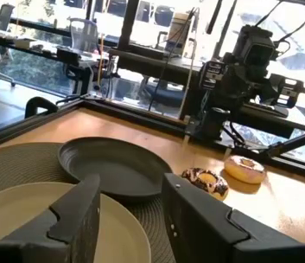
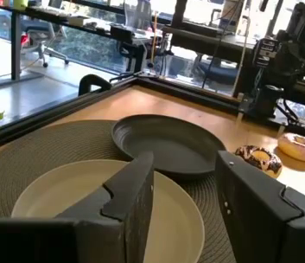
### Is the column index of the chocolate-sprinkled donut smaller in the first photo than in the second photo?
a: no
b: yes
b

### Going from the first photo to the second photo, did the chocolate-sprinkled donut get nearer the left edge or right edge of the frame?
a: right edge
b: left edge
a

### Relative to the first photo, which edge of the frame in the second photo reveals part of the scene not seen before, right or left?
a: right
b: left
b

